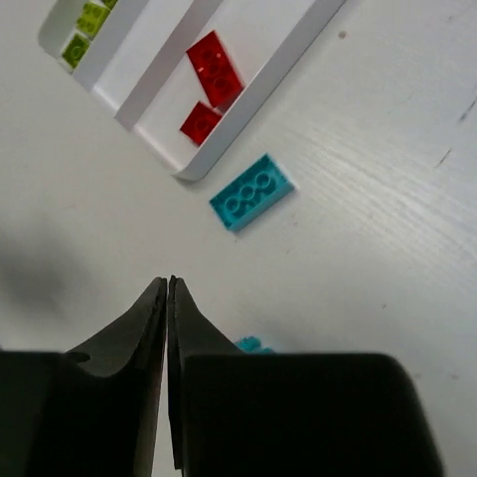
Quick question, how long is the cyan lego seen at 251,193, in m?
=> close to 0.064m
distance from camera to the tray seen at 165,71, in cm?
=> 38.1cm or so.
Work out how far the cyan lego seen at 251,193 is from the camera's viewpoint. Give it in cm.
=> Somewhere near 32.9cm.
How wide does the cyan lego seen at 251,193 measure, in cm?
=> I'd estimate 3.6cm.
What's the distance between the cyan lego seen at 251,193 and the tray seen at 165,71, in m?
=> Estimated: 0.157m.
